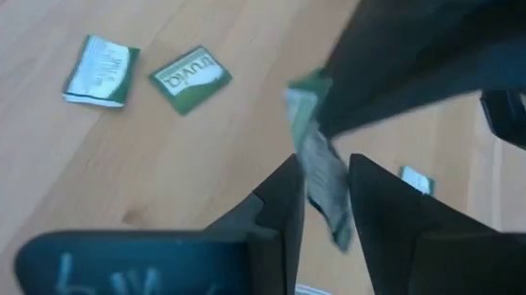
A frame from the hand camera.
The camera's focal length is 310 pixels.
lens-to-pale green packet located at (325,168) distance = 94mm
the pale green packet located at (325,168) above/below tool axis (wrist cam) = 10mm up
